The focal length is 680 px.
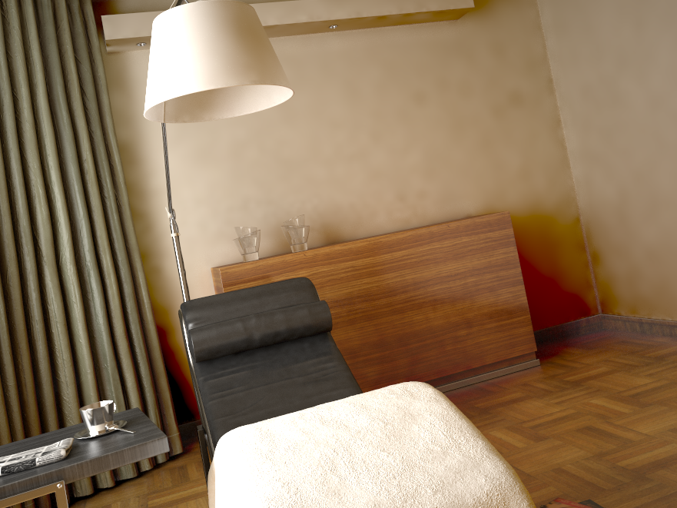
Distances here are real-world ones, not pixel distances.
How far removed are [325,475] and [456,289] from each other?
231 cm

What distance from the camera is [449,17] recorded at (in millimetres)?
4196

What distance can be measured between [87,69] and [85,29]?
0.79 ft

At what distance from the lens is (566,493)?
225 cm

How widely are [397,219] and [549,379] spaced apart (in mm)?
1268

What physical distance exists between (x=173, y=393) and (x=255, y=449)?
2210 mm

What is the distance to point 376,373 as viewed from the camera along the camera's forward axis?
3.63 m

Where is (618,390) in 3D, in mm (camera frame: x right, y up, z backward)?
(1304, -629, -3193)

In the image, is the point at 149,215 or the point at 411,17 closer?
the point at 149,215

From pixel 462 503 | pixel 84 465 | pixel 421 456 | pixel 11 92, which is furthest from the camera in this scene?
pixel 11 92

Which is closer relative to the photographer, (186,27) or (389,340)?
(186,27)

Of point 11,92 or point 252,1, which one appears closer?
point 11,92

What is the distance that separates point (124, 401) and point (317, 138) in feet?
5.89

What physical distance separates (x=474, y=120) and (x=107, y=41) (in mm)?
2256

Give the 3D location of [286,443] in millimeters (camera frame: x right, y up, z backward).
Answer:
(-127, -459, -1696)

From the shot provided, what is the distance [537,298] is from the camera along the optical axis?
4411 mm

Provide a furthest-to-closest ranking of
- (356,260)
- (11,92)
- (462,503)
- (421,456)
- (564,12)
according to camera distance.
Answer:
(564,12), (356,260), (11,92), (421,456), (462,503)

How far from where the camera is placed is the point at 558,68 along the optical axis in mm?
4412

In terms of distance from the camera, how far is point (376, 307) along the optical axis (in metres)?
3.63

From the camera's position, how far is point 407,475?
156 centimetres

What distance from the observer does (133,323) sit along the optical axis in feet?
11.2

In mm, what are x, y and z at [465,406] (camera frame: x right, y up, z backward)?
(628, -749, -3420)

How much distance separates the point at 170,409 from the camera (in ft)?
11.5
